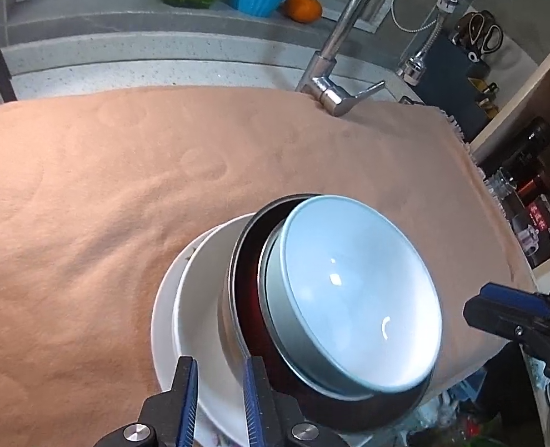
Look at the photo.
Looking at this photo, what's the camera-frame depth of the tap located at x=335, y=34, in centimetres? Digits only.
42.1
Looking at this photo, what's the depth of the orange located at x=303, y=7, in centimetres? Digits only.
53.8
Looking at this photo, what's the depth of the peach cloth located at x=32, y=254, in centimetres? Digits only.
21.0
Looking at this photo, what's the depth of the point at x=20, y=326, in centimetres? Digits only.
17.8
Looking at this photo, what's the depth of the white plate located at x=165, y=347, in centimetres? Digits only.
19.1
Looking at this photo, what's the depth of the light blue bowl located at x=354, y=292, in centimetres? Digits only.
15.5
